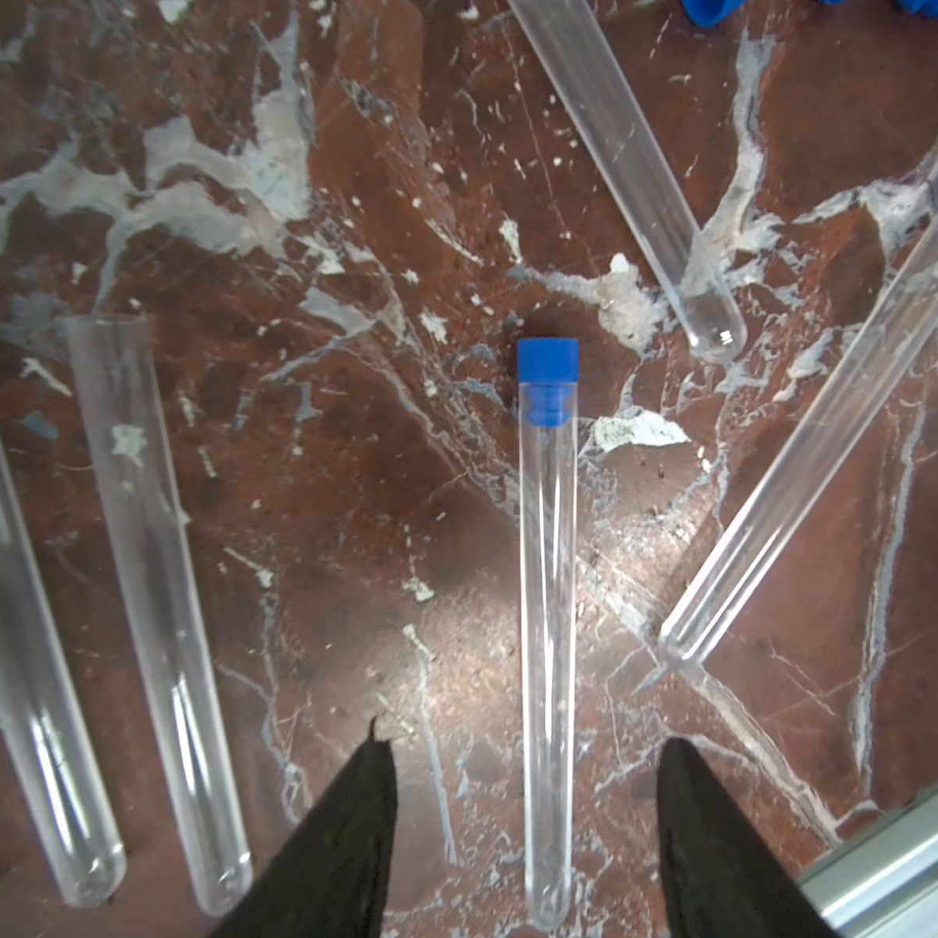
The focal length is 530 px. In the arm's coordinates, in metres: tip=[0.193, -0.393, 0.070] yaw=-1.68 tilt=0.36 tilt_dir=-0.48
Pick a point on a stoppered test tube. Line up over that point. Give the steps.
Stoppered test tube: at (544, 573)
Going straight down, the gripper lands at: (497, 629)
Offset right in the image ~ 0.013 m
Offset up in the image ~ 0.015 m
Image right, in the arm's axes = (cos(yaw), sin(yaw)) = (cos(-1.68), sin(-1.68)) = (-0.109, -0.994)
Image up, in the arm's axes = (-sin(yaw), cos(yaw)) = (0.994, -0.109)
Move = offset right * image right + offset up * image up = 0.013 * (-0.109, -0.994) + 0.015 * (0.994, -0.109) = (0.013, -0.015) m
Goal = tip + move = (0.193, -0.393) + (0.013, -0.015) = (0.206, -0.408) m
Distance to move = sqrt(0.013**2 + (-0.015)**2) = 0.01985 m
Lined up before the move (within 0.02 m)? 0.01985 < 0.02, so yes
